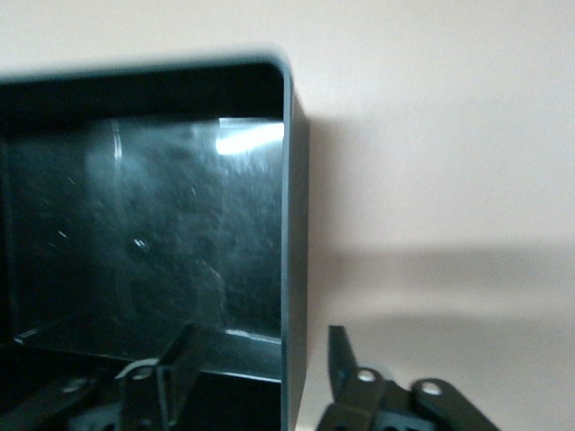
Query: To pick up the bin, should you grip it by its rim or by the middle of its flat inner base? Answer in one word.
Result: Rim
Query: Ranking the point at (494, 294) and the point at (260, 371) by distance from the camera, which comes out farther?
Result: The point at (260, 371).
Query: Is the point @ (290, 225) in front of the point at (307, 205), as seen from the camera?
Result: Yes.
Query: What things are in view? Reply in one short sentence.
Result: I can see a black bin, a pale surface and my black gripper fingers.
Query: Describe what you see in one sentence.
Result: A black, open plastic bin with a scuffed, shiny interior sits on a plain pale surface, with my dark gripper fingers at the bottom of the view.
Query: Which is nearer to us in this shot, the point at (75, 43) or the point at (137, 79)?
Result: The point at (137, 79).
